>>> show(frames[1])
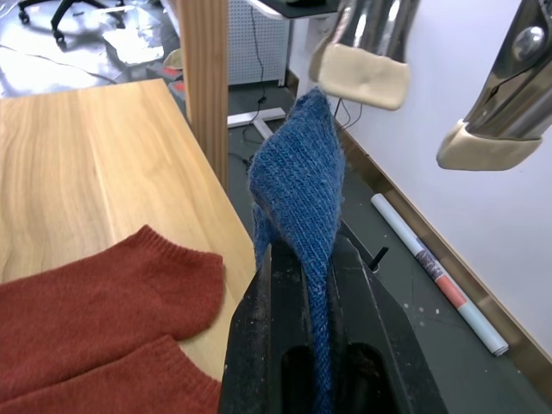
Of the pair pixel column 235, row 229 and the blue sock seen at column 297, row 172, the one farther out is pixel column 235, row 229.
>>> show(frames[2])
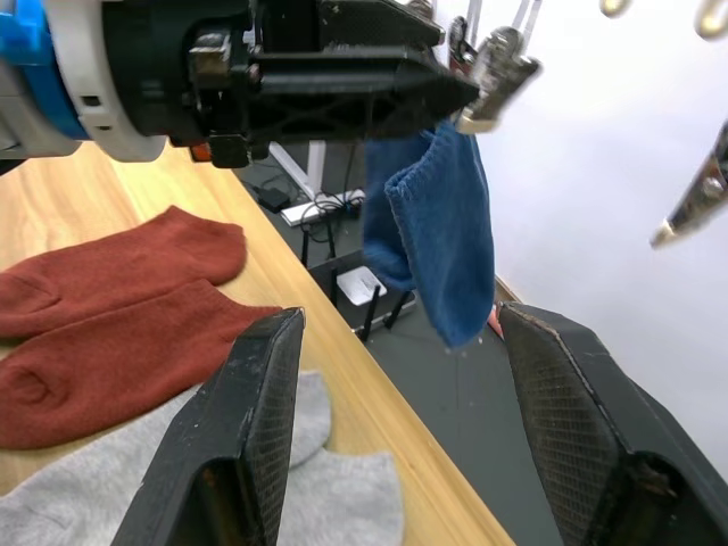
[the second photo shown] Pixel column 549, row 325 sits 8.1 centimetres from the camera.
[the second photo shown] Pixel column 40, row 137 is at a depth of 14.2 centimetres.
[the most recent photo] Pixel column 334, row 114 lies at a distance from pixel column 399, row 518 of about 23.4 centimetres.
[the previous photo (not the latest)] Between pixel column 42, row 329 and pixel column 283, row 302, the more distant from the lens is pixel column 42, row 329.
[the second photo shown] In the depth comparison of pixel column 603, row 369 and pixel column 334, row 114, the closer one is pixel column 603, row 369.
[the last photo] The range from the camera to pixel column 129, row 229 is 38.4 centimetres.
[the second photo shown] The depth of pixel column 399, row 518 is 26.1 centimetres.
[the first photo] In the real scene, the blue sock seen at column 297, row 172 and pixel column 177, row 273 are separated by 19.6 centimetres, point to point.
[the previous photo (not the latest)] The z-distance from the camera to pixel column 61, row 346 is 20.1 centimetres.
